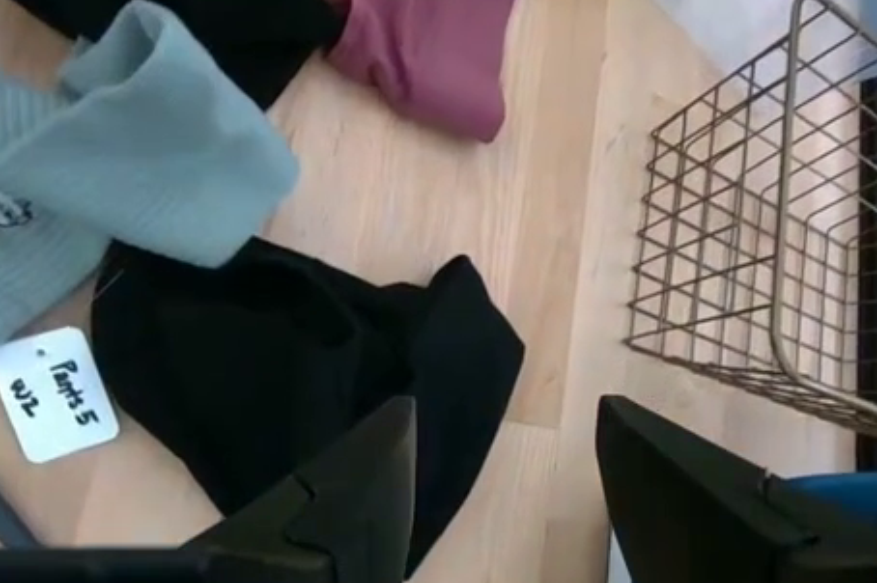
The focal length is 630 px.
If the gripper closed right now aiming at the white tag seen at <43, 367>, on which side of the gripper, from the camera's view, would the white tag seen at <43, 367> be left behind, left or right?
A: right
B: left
B
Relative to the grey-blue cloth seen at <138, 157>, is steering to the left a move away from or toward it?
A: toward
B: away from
A
